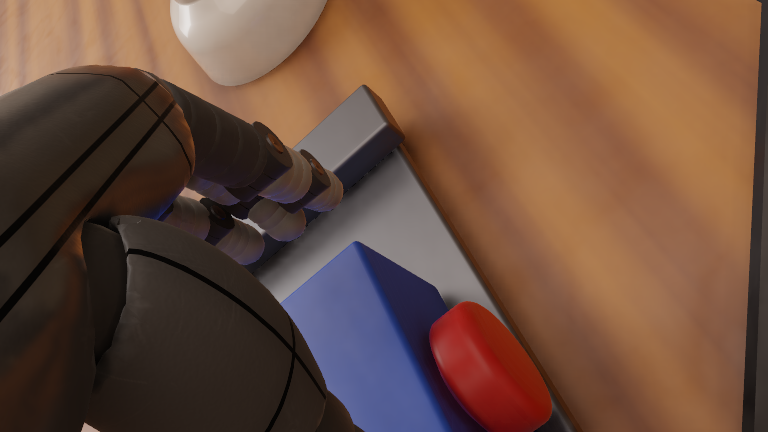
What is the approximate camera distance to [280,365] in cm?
8.4

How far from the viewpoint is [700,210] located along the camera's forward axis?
0.217 meters

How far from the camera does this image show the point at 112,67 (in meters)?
0.107

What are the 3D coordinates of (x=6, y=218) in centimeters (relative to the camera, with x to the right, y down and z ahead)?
(-3.6, 0.0, 6.4)

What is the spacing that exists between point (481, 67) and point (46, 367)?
0.846 ft

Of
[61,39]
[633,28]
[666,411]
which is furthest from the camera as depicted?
[61,39]

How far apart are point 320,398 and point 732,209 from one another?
0.562 feet

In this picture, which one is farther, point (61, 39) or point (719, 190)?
point (61, 39)

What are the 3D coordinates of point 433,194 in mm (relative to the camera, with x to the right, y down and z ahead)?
(20, -9, 272)

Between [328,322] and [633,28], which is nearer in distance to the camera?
[328,322]

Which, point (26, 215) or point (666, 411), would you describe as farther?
point (666, 411)

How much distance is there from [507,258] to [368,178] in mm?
71

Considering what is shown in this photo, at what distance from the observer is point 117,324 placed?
0.073m

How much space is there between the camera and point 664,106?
0.781ft

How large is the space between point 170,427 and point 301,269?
21.2cm

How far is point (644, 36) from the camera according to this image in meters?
0.254

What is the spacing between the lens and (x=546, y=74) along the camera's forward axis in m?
0.273

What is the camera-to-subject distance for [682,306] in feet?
0.685

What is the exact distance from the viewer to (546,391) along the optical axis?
0.190 m

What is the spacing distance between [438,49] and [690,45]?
0.113 meters

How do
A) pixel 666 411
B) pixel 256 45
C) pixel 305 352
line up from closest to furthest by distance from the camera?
pixel 305 352 → pixel 666 411 → pixel 256 45

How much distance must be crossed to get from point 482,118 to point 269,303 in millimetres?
212

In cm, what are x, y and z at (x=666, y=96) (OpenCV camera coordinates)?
(10.1, -4.3, 23.9)
